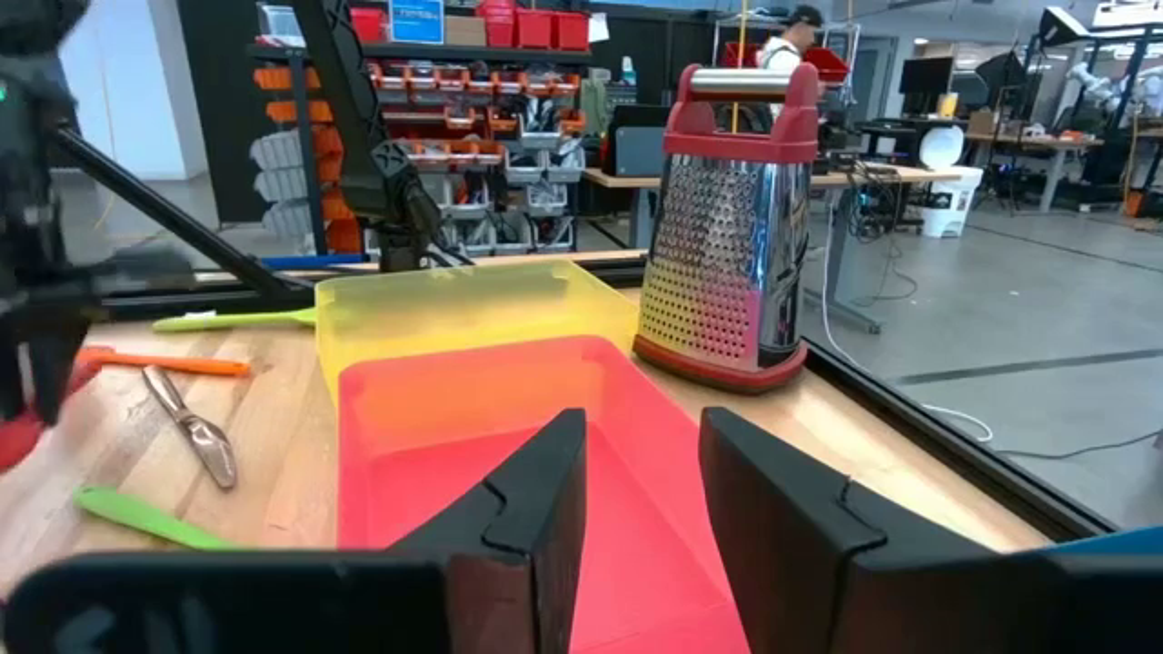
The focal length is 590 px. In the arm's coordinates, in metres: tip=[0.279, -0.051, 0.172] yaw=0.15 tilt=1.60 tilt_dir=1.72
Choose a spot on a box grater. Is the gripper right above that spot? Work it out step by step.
Box grater: pixel (724, 231)
Where the gripper would land: below the picture
Offset right in the picture ≈ 0.104 m
Offset up in the picture ≈ 0.384 m
Picture right, in the arm's axes = (cos(yaw), sin(yaw)) = (cos(0.15), sin(0.15)) = (0.989, 0.149)
Picture up, in the arm's axes = (-sin(yaw), cos(yaw)) = (-0.149, 0.989)
Move = offset right · picture right + offset up · picture up = 0.104 · (0.989, 0.149) + 0.384 · (-0.149, 0.989) = (0.046, 0.395) m
Target = tip + move = (0.279, -0.051) + (0.046, 0.395) = (0.325, 0.344) m
Length of the move = √(0.046² + 0.395²) = 0.398 m
Lined up (within 0.02 m)? 0.398 ≥ 0.02, so no
